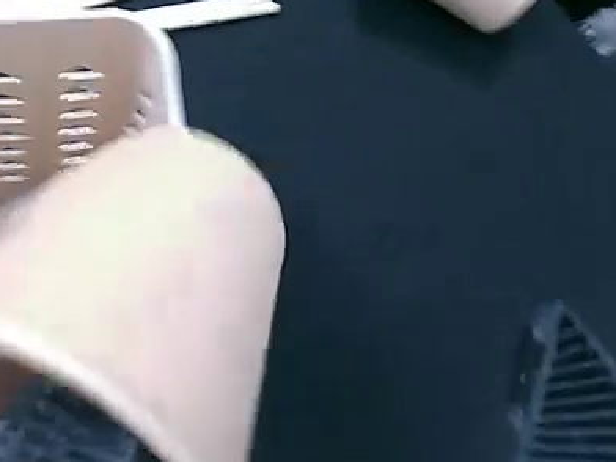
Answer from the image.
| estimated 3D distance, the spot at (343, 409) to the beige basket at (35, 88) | 21.0cm |
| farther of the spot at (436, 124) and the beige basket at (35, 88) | The spot at (436, 124) |
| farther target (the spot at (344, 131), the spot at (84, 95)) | The spot at (344, 131) |
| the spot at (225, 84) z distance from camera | 35.7cm |
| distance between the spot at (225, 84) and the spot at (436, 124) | 12.1cm |
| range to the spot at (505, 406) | 38.2cm |
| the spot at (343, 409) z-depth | 35.3cm |
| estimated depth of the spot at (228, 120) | 35.5cm |
